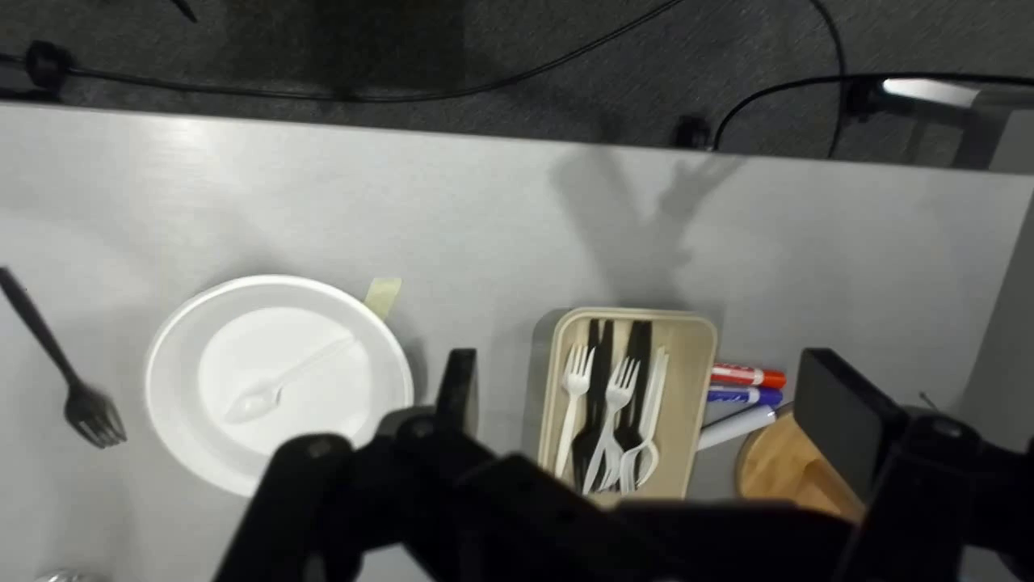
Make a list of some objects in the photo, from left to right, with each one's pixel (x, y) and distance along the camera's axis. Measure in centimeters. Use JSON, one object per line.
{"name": "black plastic fork", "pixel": [88, 411], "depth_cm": 51.1}
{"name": "white plate", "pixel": [232, 337], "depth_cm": 51.5}
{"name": "white plastic spoon", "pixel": [255, 402], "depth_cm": 53.6}
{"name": "yellow tape piece", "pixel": [382, 293], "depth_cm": 52.4}
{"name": "white plastic fork", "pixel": [576, 379], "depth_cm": 55.6}
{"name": "white plastic fork", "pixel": [619, 393], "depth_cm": 55.7}
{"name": "beige tray", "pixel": [690, 339], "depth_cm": 55.2}
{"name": "red marker", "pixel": [722, 373], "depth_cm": 57.9}
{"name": "blue marker", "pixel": [764, 396], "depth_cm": 59.7}
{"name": "round wooden object", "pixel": [779, 461], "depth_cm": 62.8}

